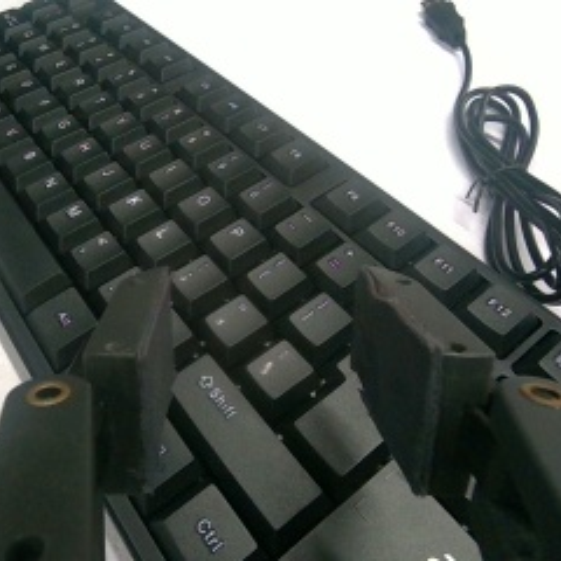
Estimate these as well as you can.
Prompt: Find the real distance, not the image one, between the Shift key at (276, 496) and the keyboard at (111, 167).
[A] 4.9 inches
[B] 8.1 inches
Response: [A]

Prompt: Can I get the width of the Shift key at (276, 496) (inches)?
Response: 0.7 inches

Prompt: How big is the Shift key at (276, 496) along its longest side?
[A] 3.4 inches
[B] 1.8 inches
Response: [B]

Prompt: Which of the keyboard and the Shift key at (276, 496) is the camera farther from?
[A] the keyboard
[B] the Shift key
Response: [A]

